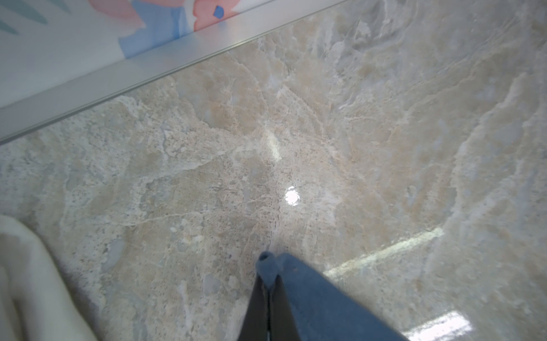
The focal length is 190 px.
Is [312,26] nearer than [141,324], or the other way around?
[141,324]

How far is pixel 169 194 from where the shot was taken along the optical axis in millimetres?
116

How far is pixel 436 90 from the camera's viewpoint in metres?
0.124

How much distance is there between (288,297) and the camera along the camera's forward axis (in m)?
0.107

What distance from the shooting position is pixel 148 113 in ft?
0.398

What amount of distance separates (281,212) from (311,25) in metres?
0.115

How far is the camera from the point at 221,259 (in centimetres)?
11.2

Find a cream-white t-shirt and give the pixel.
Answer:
(16, 281)

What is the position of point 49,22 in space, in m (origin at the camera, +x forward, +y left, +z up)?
(0.104, 0.124, 0.077)

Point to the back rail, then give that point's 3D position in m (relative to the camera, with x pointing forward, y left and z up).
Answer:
[117, 77], at (0.126, 0.103, 0.058)

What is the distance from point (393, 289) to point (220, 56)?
0.171m

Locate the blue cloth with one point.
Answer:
[325,305]

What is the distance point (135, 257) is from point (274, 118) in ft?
0.376

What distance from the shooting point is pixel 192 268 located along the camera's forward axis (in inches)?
4.38

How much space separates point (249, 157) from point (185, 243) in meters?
0.061

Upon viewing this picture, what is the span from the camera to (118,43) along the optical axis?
0.125 m

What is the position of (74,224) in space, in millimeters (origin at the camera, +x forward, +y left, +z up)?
(113, 120, -31)

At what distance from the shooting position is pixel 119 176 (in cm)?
11.6

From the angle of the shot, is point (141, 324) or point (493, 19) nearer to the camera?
point (141, 324)
